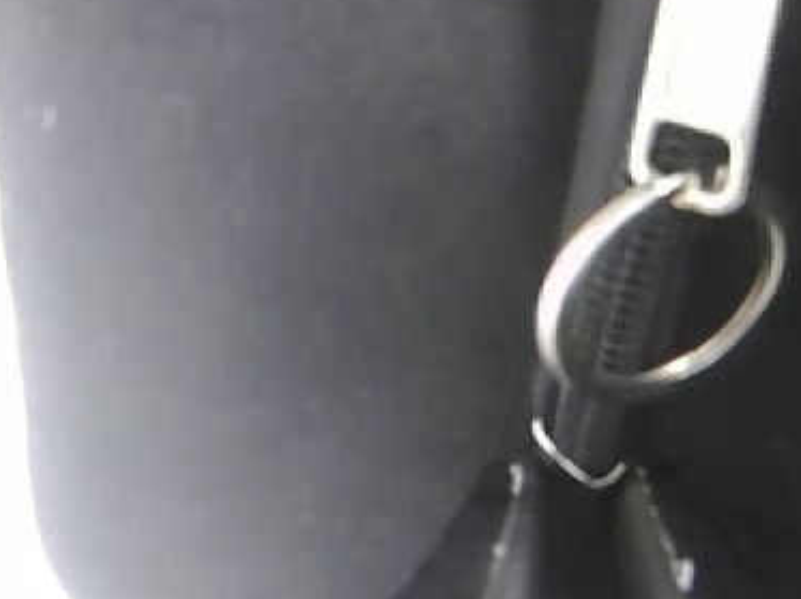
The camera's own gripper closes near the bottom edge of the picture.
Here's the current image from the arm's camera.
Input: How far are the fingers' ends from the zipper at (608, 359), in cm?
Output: 2.8
